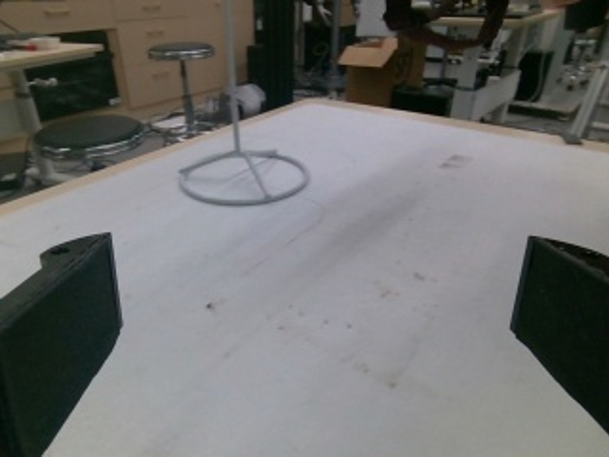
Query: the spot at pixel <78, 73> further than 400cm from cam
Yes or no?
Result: no
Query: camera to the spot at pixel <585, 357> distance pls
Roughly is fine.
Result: 8cm
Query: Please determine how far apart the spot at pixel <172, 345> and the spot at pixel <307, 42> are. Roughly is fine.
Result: 380cm
